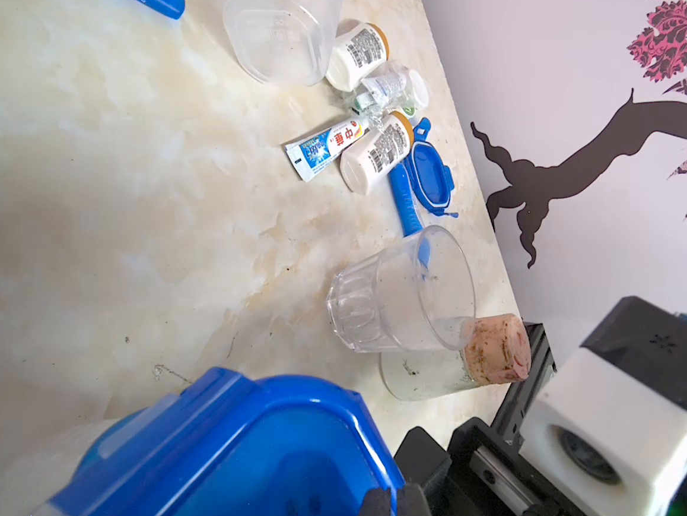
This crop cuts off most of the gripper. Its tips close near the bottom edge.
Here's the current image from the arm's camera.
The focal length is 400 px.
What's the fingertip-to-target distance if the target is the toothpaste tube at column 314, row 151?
28.2 centimeters
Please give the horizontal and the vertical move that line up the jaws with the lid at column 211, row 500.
left 3.3 centimeters; up 2.2 centimeters
